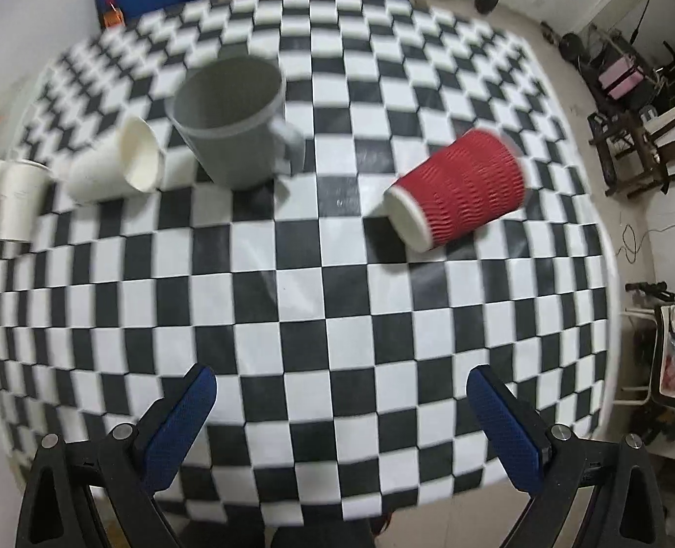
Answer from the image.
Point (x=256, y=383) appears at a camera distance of 24 cm.
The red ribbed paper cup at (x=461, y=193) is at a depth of 22 cm.
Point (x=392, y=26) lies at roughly 33 cm from the camera.
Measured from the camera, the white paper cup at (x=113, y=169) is 19 cm away.
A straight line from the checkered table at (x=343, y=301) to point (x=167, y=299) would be 16 cm long.
